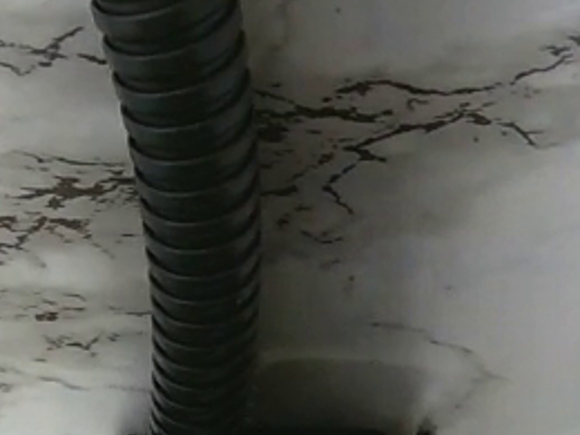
The actual distance between the spot at 474,284 and the spot at 97,128 is close to 53 mm.
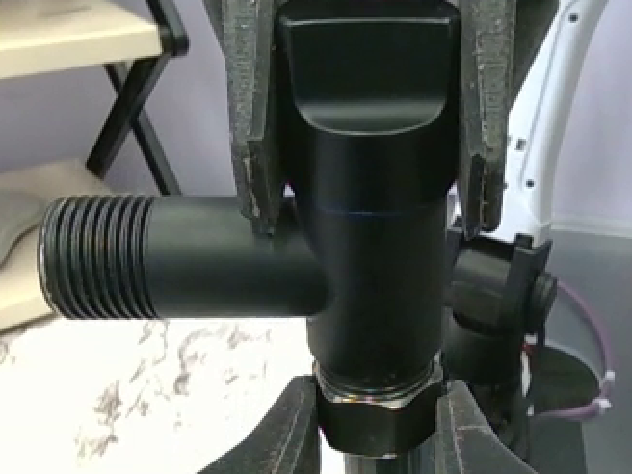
The actual distance between the spot at 395,384 and the spot at 588,303 is close to 639 mm.
